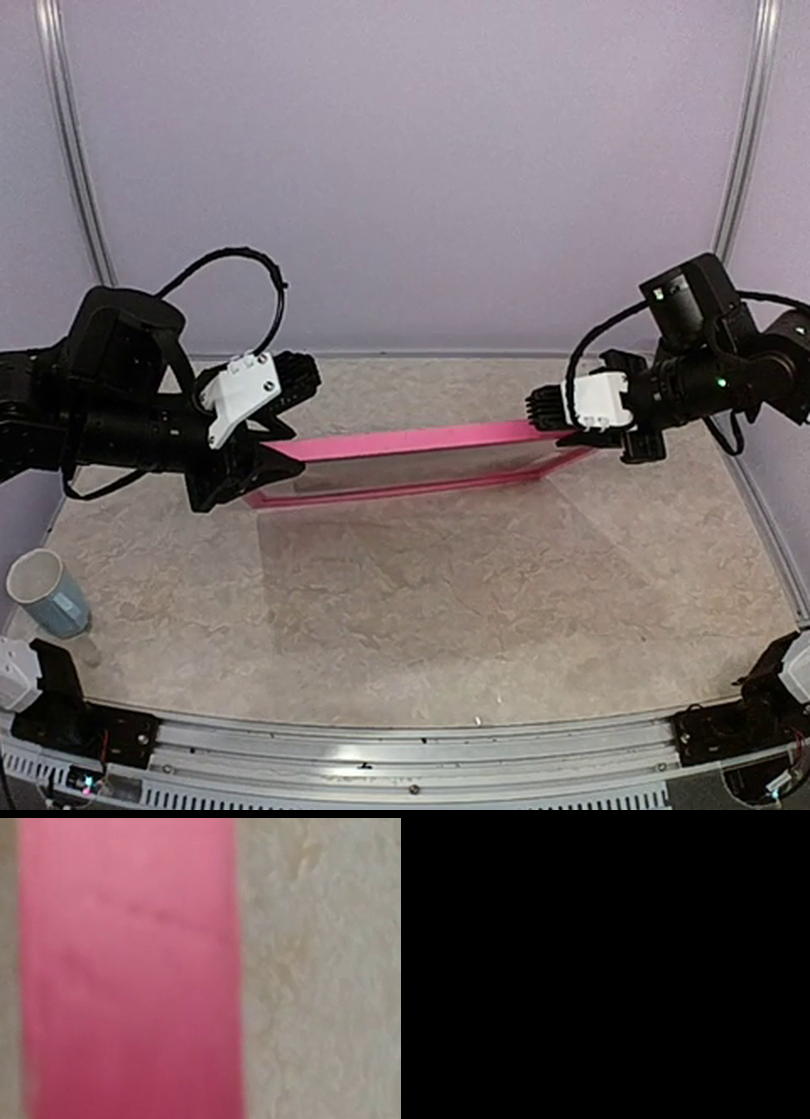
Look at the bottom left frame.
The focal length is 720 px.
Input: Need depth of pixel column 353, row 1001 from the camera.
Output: It's roughly 53.6 cm from the lens.
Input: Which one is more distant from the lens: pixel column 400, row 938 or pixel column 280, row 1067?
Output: The farther one is pixel column 400, row 938.
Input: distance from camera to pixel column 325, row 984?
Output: Approximately 51.6 cm.
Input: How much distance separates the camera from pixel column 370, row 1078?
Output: Pixel column 370, row 1078 sits about 53.7 cm away.
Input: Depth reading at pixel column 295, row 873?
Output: 51.2 cm from the camera.
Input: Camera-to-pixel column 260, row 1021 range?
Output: 46.8 cm from the camera.
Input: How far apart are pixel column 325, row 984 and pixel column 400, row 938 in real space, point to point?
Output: 10.9 cm or so.
